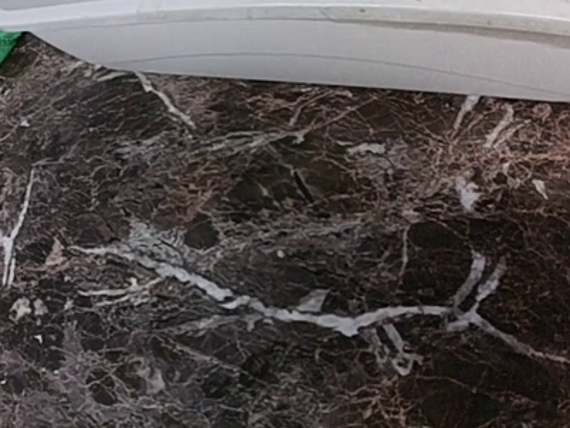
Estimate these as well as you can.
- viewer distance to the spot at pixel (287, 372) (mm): 181
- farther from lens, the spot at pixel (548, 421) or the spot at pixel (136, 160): spot at pixel (136, 160)
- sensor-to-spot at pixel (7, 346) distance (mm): 222
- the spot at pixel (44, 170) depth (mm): 256
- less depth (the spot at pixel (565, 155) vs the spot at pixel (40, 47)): spot at pixel (565, 155)
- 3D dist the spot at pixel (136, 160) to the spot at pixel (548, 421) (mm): 218
